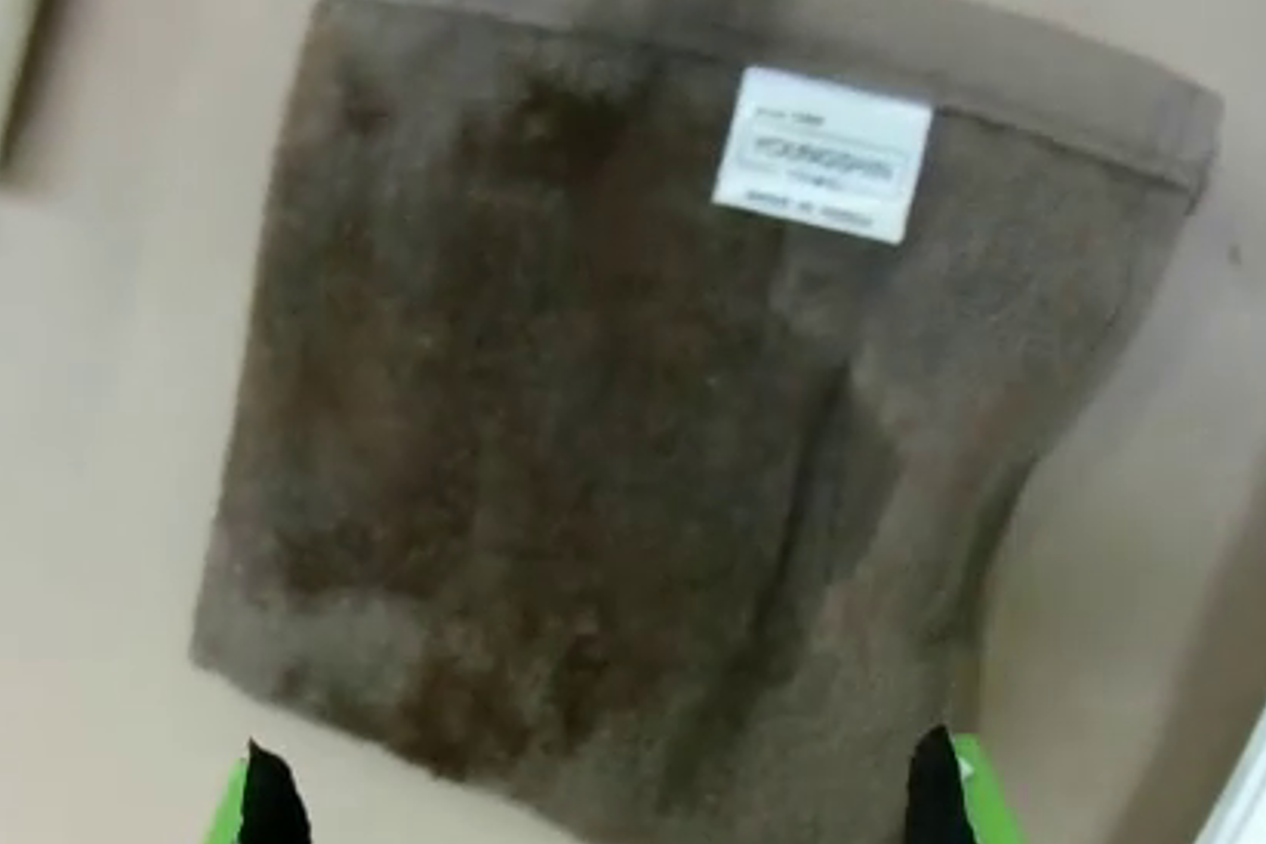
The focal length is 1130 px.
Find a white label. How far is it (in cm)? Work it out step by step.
Pixel: (820, 155)
Edges: (728, 132), (920, 177)
Apparent span = √((920 - 728)² + (177 - 132)²) = 197 px
Physical span ≈ 3.2 cm
Depth = focal length · physical span / apparent span = 1130 · 3.2 / 197 = 18.4 cm
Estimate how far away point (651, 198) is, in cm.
18.7
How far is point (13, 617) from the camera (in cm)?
26.1
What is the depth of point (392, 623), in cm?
21.4
